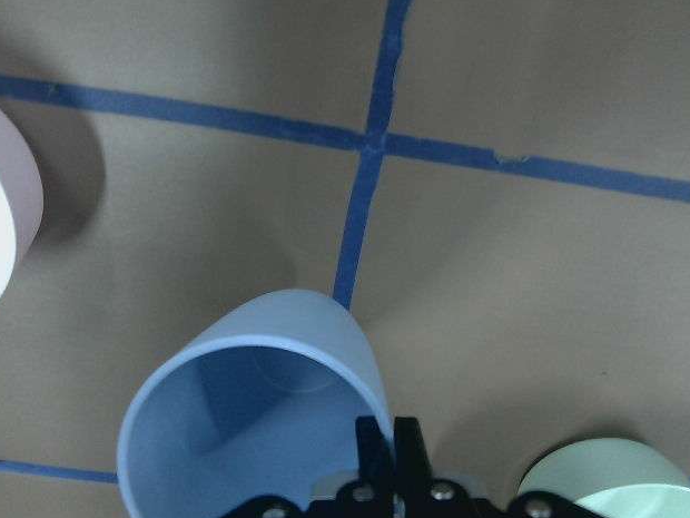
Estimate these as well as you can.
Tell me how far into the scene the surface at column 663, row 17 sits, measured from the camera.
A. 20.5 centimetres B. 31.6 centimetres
A
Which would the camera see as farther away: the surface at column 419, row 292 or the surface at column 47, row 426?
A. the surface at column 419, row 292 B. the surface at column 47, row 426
B
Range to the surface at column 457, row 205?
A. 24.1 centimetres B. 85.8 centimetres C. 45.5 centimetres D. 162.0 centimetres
A
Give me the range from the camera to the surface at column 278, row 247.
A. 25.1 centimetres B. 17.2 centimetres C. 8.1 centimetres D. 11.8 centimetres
A
